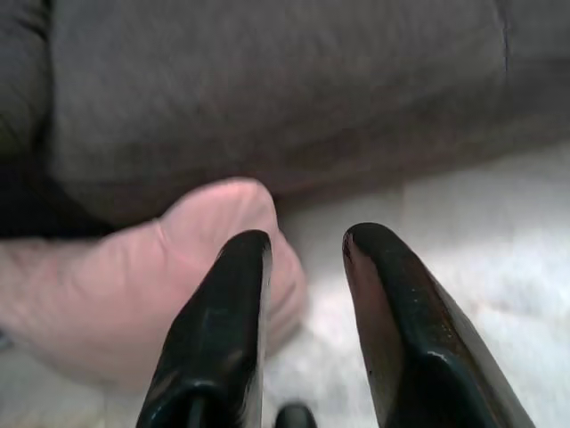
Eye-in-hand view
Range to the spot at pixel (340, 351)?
~24.4 in
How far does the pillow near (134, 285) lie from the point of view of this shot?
~16.5 in
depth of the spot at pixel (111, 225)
~17.4 in
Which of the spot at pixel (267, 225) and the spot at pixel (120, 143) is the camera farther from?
The spot at pixel (267, 225)
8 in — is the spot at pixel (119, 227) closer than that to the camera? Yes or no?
No
